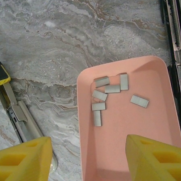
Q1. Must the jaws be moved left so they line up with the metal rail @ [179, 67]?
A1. no

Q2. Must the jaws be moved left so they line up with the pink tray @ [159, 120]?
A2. no

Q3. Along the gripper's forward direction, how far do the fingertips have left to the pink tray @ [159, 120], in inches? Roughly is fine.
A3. Approximately 5 in.

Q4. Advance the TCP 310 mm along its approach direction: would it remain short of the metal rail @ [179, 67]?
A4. no

